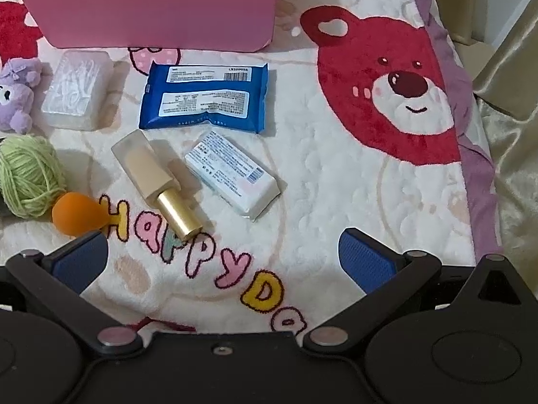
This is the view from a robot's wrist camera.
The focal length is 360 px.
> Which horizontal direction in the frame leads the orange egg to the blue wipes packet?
right
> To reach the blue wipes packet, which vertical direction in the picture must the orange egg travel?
up
